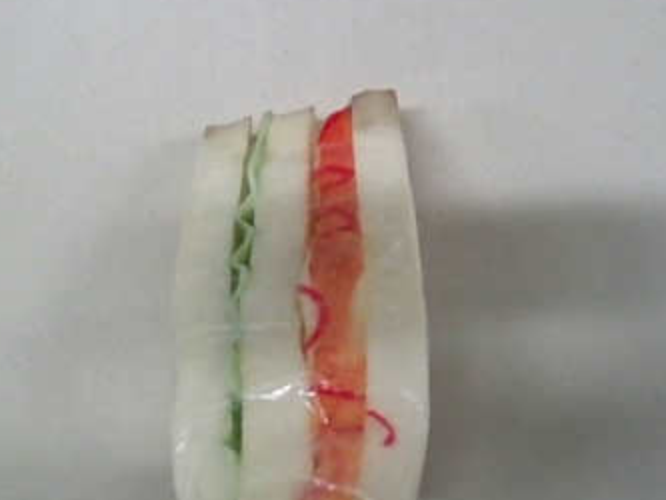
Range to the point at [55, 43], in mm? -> 208
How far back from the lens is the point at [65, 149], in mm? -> 213
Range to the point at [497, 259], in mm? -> 215
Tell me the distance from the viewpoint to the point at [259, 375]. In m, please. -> 0.130
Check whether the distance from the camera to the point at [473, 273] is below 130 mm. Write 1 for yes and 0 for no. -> 0
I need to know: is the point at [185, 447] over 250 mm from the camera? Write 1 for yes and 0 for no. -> 0
